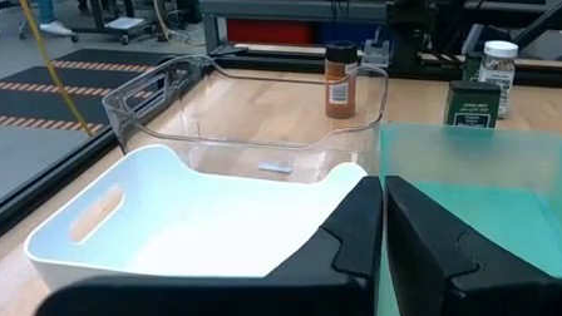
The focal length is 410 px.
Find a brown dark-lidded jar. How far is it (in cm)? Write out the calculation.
Location: (340, 52)
Edges: (341, 42), (341, 118)
Size in the image = 118 - 42 = 76 px
Actual size: about 10.9 cm
Depth = focal length * actual size / size in the image = 410 * 10.9 / 76 = 58.8 cm
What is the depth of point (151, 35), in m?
4.327
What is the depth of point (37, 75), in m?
3.177
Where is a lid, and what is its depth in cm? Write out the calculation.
Location: (498, 49)
Edges: (484, 47), (517, 51)
Size in the image = sqrt((517 - 484)^2 + (51 - 47)^2) = 33 px
Actual size: about 4.4 cm
Depth = focal length * actual size / size in the image = 410 * 4.4 / 33 = 54.7 cm
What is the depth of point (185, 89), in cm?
67.9
